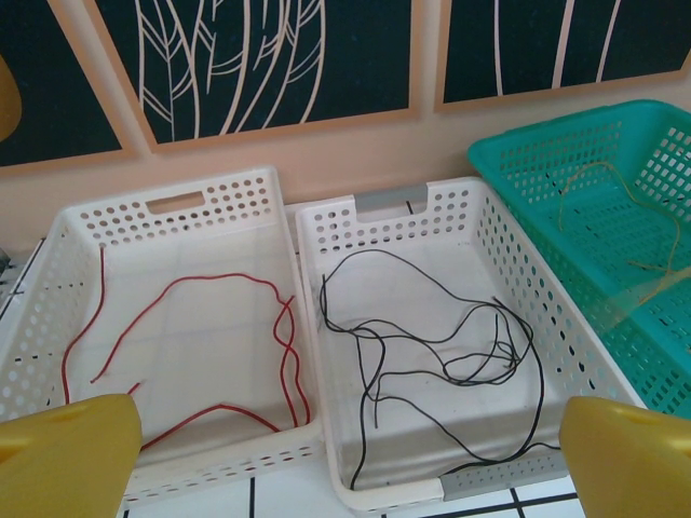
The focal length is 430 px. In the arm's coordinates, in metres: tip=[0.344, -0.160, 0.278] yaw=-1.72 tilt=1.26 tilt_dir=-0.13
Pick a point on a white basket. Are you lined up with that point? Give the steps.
White basket: pixel (202, 351)
Spot straight below the gripper: below the picture
Gap right in the picture ≈ -0.161 m
Gap up in the picture ≈ 0.201 m
Picture right, in the arm's axes = (cos(yaw), sin(yaw)) = (cos(-1.72), sin(-1.72)) = (-0.149, -0.989)
Picture up, in the arm's axes = (-sin(yaw), cos(yaw)) = (0.989, -0.149)
Move = gap right × picture right + gap up × picture up = -0.161 × (-0.149, -0.989) + 0.201 × (0.989, -0.149) = (0.223, 0.129) m
New position = tip + move = (0.344, -0.160) + (0.223, 0.129) = (0.567, -0.031) m
Distance to move = √(0.223² + 0.129²) = 0.258 m
Lined up (within 0.02 m)? 0.258 ≥ 0.02, so no
